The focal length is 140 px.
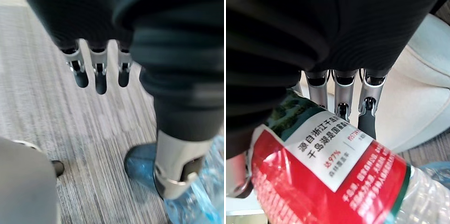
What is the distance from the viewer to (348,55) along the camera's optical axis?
0.07m

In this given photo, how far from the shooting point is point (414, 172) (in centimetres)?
7.2

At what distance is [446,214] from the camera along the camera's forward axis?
6.2 centimetres

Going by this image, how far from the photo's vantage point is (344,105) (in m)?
0.14

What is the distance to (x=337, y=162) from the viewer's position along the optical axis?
0.07m

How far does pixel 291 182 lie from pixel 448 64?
0.44 meters

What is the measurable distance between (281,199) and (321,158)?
26mm

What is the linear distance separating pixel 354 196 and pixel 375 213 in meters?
0.01

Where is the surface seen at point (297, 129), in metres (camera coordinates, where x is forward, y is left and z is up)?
(0.075, 0.022, -0.010)

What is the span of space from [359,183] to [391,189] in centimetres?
1.5

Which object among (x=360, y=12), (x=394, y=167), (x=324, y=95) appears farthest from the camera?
(x=324, y=95)

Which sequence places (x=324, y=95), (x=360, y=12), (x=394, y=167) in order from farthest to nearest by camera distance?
(x=324, y=95) > (x=394, y=167) > (x=360, y=12)

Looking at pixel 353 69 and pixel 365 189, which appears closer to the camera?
pixel 365 189

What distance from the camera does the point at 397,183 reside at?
0.07m

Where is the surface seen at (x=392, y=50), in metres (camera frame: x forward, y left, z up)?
(0.074, -0.027, 0.031)

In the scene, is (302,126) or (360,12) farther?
(302,126)

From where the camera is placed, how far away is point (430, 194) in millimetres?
67

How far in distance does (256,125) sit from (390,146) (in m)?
0.61

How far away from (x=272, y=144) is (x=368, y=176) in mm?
50

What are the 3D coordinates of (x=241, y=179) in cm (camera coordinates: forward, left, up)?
(7.1, 5.0, -3.5)

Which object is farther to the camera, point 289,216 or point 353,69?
point 353,69

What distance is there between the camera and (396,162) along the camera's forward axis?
73mm

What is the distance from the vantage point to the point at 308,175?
6.4 centimetres
